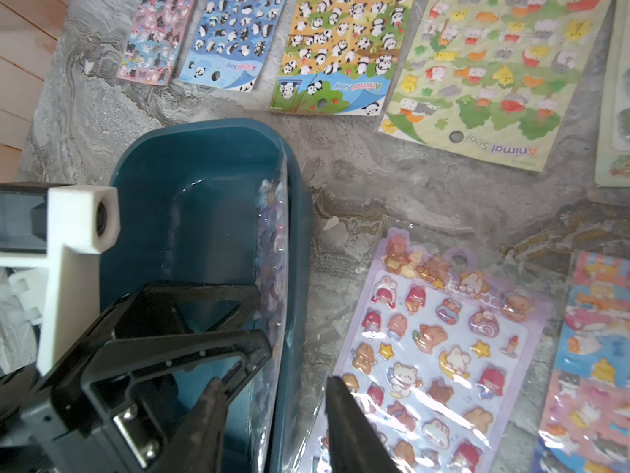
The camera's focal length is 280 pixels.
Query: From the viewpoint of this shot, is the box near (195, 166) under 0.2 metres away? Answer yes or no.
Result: no
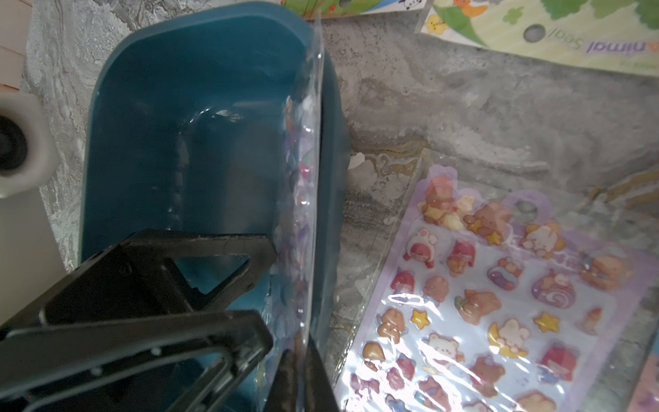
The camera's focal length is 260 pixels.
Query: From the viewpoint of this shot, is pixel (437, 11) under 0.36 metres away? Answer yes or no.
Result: yes
